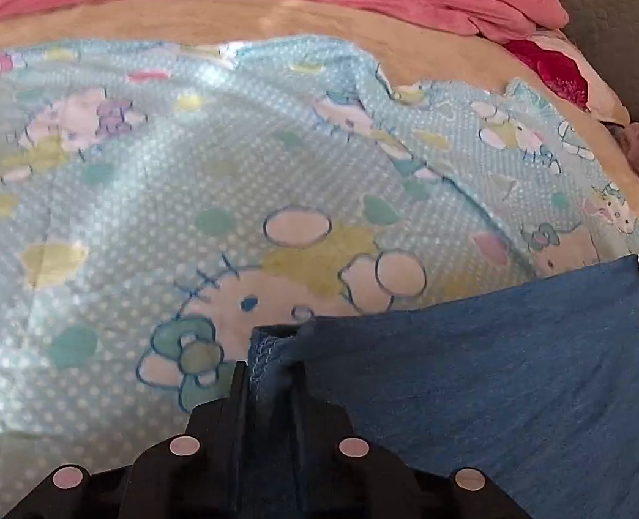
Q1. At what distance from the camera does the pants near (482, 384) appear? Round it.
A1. ~0.15m.

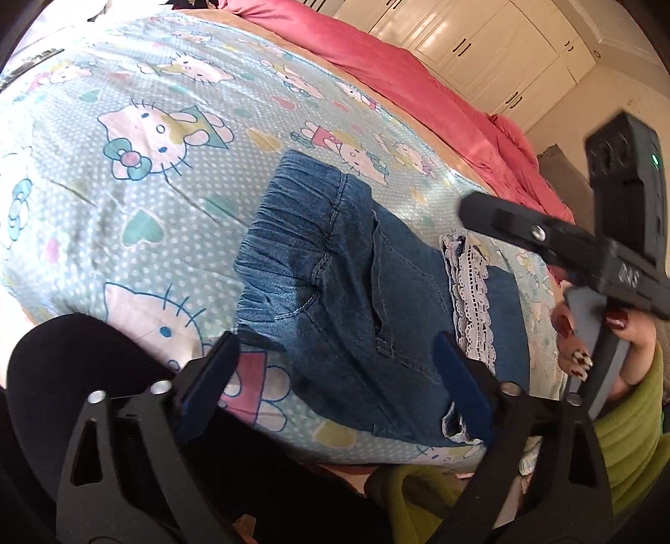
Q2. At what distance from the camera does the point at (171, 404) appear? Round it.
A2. ~0.06m.

